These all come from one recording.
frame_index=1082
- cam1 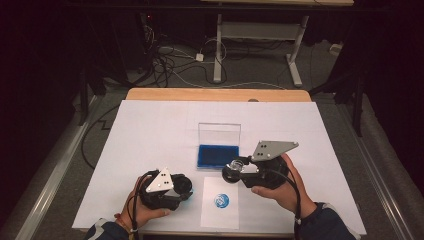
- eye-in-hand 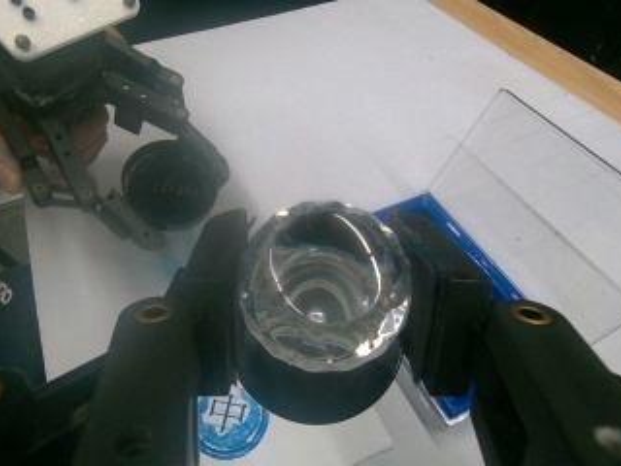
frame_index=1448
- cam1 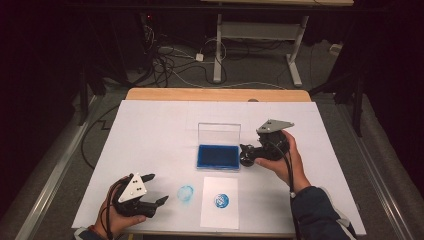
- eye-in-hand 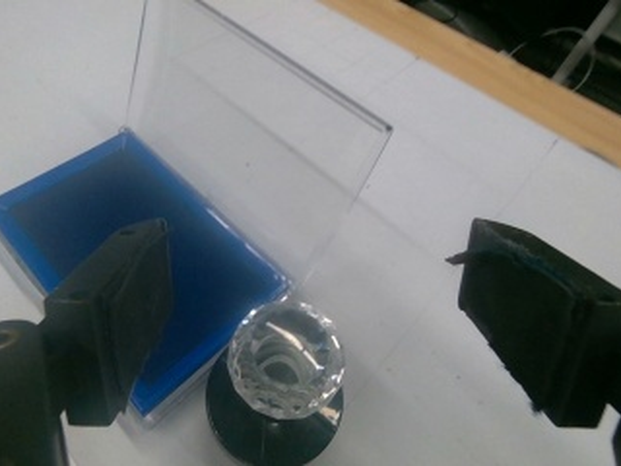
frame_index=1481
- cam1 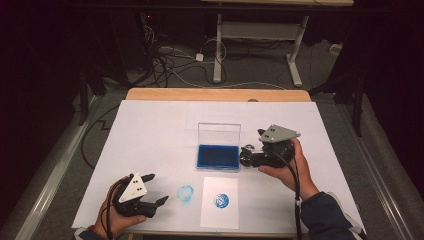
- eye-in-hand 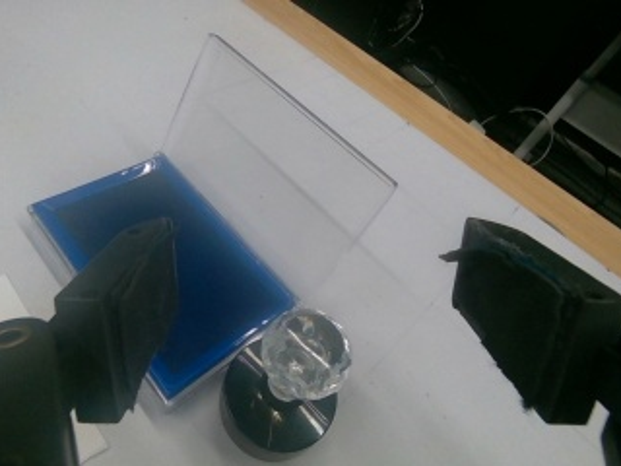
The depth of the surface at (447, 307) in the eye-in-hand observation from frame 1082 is 7.6 centimetres.
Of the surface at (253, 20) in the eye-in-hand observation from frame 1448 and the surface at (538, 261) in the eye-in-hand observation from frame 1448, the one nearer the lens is the surface at (538, 261) in the eye-in-hand observation from frame 1448.
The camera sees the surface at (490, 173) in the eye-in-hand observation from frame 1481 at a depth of 41.4 centimetres.
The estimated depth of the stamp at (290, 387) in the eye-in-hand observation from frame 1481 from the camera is 15.0 centimetres.
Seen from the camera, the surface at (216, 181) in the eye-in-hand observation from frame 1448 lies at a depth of 24.1 centimetres.
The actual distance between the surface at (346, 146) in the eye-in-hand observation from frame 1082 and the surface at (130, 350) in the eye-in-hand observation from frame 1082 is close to 32.0 centimetres.
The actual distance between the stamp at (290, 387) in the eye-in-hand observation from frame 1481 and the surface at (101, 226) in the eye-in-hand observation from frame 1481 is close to 14.5 centimetres.
